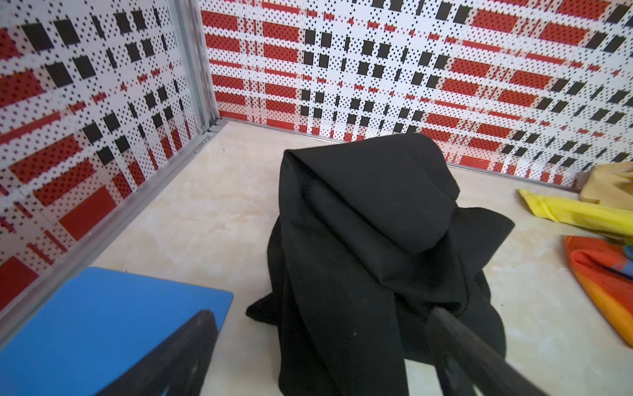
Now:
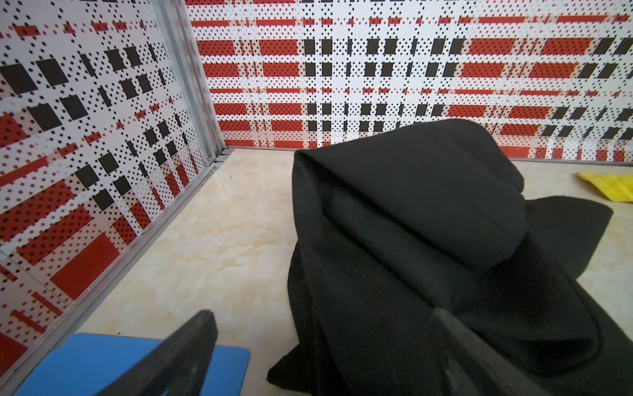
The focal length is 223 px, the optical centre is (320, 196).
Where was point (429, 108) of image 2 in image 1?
[411, 113]
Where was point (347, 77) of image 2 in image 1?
[342, 72]
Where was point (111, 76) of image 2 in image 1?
[118, 39]
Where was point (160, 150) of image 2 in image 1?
[158, 114]
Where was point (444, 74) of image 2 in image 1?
[427, 85]
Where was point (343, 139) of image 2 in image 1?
[331, 128]
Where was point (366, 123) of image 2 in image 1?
[354, 116]
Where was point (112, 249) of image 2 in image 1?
[111, 201]
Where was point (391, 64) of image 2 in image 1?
[382, 67]
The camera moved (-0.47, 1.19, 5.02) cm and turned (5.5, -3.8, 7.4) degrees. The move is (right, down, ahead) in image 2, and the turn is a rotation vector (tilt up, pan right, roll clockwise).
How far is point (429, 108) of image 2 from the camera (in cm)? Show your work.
Match in image 1: (411, 113)
Lens distortion: small, but non-square pixels can throw off triangulation
Depth ≈ 43.9 cm
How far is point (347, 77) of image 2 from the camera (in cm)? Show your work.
Match in image 1: (342, 72)
Lens distortion: small, but non-square pixels can throw off triangulation
Depth ≈ 41.9 cm
